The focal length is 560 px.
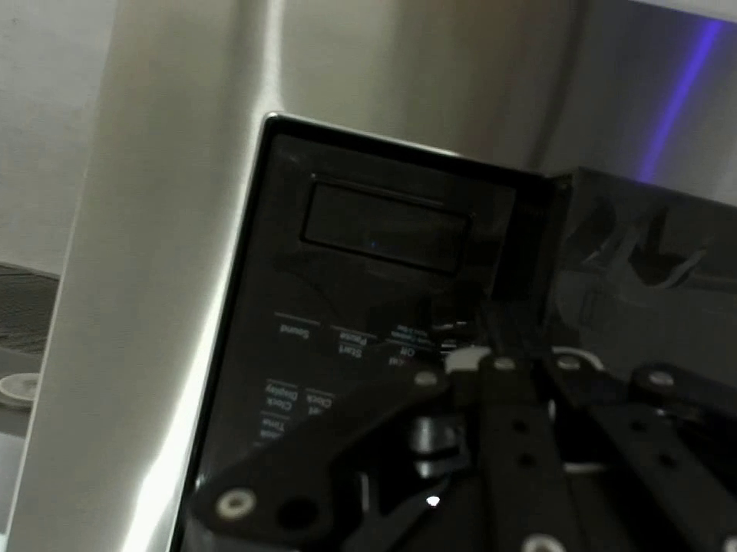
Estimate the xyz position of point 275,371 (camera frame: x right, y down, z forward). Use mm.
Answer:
(-38, 39, 233)

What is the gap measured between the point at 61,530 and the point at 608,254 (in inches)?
9.48

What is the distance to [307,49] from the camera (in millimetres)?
226

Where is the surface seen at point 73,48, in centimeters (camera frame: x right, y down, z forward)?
(-42.5, -32.9, 84.0)

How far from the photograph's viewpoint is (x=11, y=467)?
1.087ft

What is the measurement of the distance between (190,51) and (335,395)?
0.490ft

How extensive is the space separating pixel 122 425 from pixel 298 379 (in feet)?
0.241

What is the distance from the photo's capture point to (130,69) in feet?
0.748

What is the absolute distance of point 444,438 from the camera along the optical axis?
0.403 feet

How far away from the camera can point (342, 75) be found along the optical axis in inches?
8.90

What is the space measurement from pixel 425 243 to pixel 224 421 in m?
0.110

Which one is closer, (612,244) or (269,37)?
(612,244)

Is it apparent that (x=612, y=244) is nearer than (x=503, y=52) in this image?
Yes

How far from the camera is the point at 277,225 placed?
0.230m

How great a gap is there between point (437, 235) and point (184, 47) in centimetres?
12.5

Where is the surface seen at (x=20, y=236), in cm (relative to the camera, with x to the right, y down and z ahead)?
(-51.3, -5.8, 86.2)

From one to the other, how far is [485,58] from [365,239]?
87 mm

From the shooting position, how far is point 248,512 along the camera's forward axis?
0.277 ft

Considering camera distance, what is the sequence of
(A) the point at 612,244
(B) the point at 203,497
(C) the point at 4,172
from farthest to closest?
(C) the point at 4,172 → (A) the point at 612,244 → (B) the point at 203,497

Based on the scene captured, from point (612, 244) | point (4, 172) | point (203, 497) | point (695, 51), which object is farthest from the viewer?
point (4, 172)

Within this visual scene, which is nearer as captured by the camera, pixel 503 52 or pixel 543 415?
pixel 543 415

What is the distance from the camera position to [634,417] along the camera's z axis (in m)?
0.097

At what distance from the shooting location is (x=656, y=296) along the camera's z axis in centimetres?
19.2
